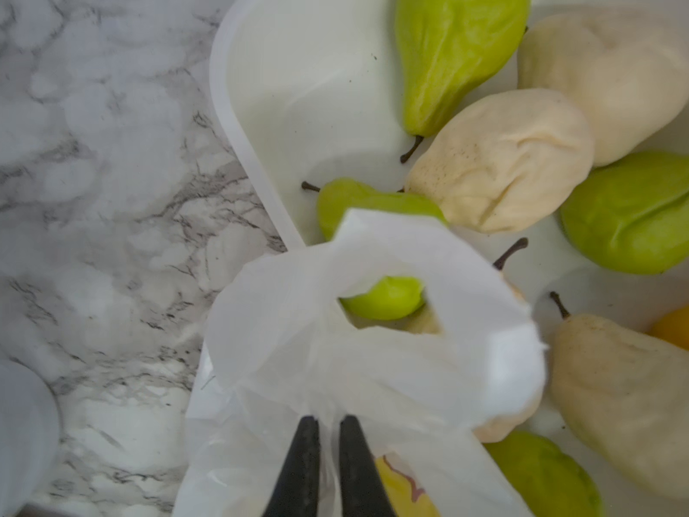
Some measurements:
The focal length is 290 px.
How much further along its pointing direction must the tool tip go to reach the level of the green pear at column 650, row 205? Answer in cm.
Approx. 8.6 centimeters.

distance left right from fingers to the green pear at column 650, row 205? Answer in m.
Close to 0.171 meters to the right.

